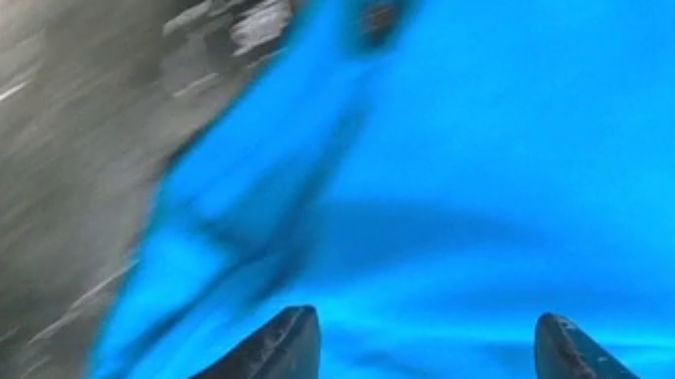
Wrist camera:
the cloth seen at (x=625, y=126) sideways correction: 6.3 cm to the right.
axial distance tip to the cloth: 11.2 cm.
